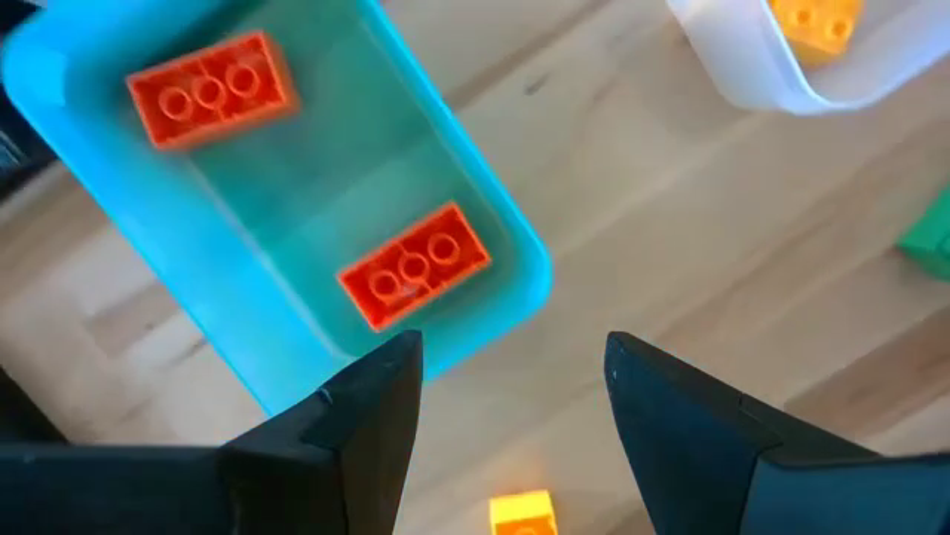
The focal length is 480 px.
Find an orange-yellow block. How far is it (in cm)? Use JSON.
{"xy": [523, 511], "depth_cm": 24.9}
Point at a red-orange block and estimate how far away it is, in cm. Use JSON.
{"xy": [218, 89], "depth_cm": 21.4}
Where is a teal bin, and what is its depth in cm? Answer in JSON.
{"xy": [248, 214], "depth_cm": 24.0}
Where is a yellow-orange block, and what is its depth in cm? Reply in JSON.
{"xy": [817, 21], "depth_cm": 20.2}
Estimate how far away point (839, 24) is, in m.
0.204
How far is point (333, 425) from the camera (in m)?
0.063
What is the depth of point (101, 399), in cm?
25.8
